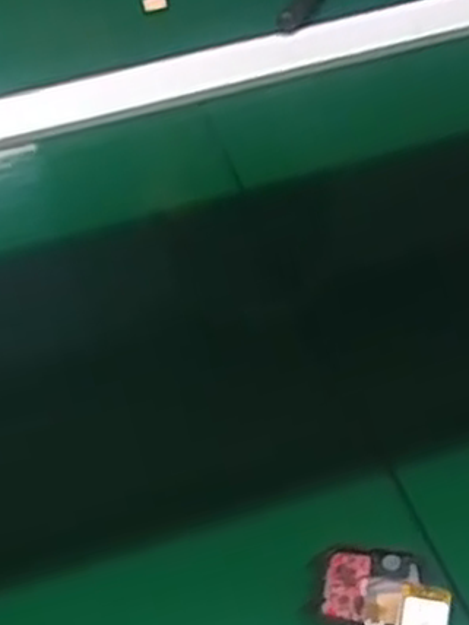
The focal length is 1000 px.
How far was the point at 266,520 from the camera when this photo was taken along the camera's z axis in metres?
0.748

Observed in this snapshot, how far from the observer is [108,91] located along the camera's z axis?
28.03 inches

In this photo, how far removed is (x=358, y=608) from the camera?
372 mm

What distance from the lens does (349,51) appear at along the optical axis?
686 millimetres

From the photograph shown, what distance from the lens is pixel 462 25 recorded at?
695 mm

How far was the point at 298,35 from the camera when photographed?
0.681m

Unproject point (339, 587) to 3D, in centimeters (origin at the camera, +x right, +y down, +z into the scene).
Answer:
(4.1, 10.8, 38.1)

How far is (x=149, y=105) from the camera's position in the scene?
0.712 meters

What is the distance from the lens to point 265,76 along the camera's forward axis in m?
0.703

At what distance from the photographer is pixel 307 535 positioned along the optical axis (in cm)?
73.8
